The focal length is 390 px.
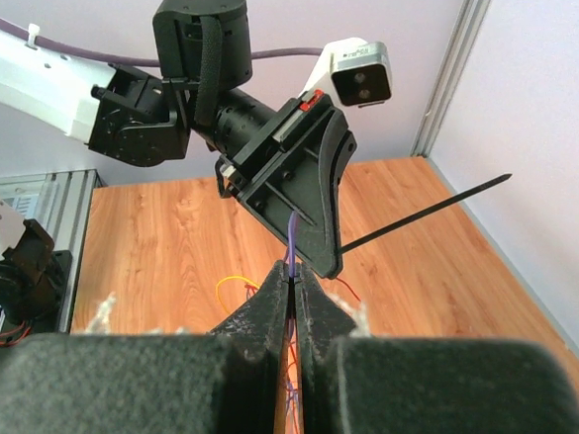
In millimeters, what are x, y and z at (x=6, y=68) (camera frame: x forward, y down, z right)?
(292, -112, -214)

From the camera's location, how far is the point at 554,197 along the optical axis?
1.957ft

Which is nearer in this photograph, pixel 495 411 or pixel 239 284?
pixel 495 411

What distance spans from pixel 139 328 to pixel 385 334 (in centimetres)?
35.6

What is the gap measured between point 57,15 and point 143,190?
0.309m

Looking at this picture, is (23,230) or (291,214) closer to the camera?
(291,214)

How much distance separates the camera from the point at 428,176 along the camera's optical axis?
32.93 inches

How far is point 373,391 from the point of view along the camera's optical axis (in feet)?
0.120

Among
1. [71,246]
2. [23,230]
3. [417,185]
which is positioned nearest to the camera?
[23,230]

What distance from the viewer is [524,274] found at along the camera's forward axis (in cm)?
66.6

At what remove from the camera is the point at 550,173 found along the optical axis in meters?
0.599

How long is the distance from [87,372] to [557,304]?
0.738 m

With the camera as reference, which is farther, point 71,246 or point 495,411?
point 71,246

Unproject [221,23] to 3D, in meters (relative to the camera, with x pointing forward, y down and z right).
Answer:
(0.269, -0.136, -0.048)

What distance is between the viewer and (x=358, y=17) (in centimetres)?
67.9

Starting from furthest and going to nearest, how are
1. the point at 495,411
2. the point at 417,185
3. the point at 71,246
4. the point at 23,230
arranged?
1. the point at 417,185
2. the point at 71,246
3. the point at 23,230
4. the point at 495,411

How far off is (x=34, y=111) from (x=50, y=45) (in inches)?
2.12

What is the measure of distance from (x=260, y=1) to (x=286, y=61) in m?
0.112

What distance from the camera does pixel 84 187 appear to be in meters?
0.748

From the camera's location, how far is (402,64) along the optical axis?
0.768m

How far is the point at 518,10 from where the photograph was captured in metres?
0.634

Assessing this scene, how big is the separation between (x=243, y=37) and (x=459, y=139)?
0.652 m

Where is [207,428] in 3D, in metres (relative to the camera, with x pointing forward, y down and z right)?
(0.029, 0.016, -0.006)
